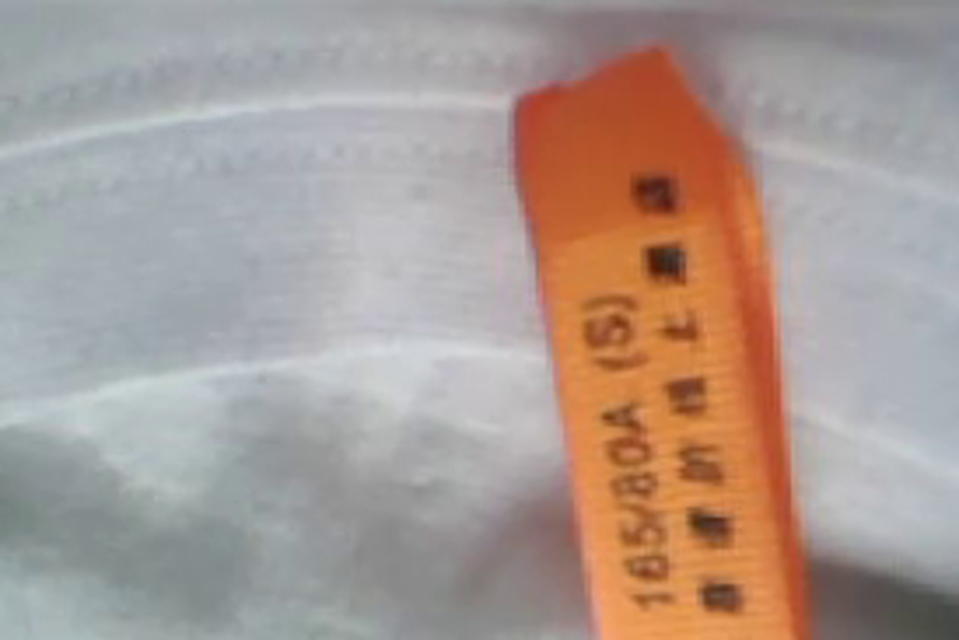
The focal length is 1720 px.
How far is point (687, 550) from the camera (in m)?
0.109
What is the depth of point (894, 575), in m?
0.116
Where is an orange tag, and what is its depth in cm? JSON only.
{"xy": [666, 407], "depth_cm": 10.6}
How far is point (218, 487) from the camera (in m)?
0.120
